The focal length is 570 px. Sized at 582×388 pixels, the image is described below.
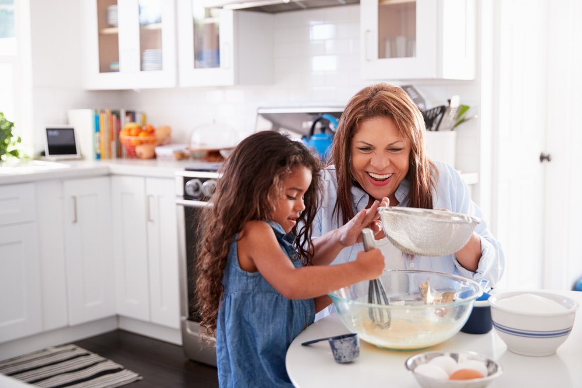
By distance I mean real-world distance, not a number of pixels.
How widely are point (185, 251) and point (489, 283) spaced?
1.77 meters

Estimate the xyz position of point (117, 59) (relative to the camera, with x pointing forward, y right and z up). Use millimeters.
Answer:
(3721, -1140, 882)

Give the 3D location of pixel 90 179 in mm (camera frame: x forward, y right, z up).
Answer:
(3186, -1126, 82)

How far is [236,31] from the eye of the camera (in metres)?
3.07

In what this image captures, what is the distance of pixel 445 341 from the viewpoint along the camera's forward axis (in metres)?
1.12

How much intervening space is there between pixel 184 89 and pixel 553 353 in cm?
314

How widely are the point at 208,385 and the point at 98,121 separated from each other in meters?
1.99

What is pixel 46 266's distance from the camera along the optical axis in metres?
3.02

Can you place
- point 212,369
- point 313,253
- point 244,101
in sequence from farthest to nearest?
point 244,101 > point 212,369 > point 313,253

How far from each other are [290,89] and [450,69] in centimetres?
106

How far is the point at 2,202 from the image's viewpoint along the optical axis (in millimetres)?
2818

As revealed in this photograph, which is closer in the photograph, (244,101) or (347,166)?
(347,166)

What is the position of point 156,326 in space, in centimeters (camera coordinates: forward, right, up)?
(326, -77, -76)

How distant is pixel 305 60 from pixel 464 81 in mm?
912

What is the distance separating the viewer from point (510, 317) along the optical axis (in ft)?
3.33

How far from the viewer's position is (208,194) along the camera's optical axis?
2719 mm

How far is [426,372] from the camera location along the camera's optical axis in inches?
33.1

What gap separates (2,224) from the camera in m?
2.82

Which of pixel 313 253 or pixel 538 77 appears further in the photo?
pixel 538 77

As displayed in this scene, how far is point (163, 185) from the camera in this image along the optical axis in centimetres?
304

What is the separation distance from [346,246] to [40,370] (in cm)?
213

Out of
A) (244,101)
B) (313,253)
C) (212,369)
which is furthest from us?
(244,101)

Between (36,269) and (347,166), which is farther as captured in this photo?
(36,269)
